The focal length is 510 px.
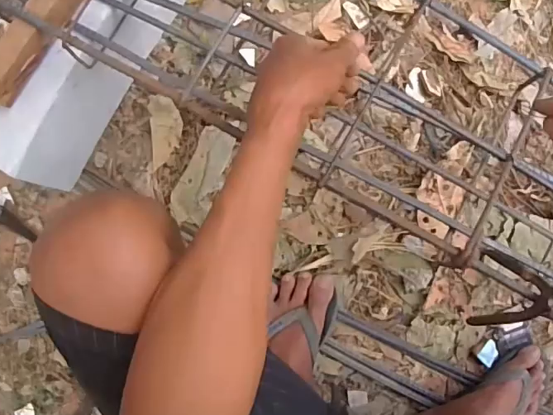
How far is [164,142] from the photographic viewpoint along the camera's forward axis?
29.40 inches

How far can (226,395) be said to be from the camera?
312 mm

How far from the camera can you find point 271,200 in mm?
364

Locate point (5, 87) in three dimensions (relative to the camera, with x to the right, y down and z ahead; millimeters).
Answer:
(-310, -132, 504)

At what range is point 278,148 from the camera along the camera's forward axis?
368 millimetres

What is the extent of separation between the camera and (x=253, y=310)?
0.335 metres

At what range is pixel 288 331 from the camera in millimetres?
676

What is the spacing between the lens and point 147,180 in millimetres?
755

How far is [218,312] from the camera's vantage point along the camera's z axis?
32.4 centimetres

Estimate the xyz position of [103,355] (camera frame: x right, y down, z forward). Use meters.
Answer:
(-0.129, 0.106, 0.346)

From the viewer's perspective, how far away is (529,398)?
66.4 cm
